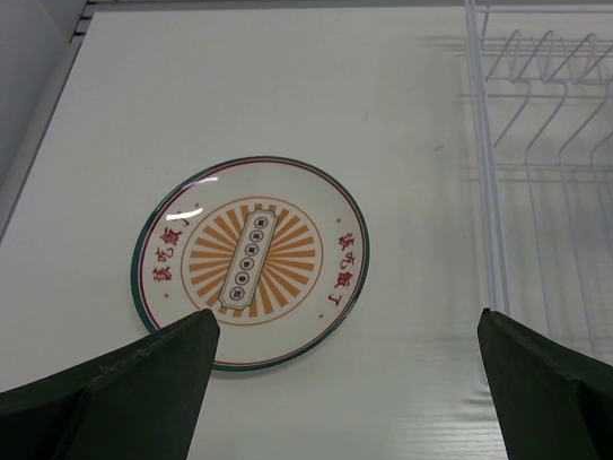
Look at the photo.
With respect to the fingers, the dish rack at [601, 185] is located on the right.
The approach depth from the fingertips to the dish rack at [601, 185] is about 0.24 m.
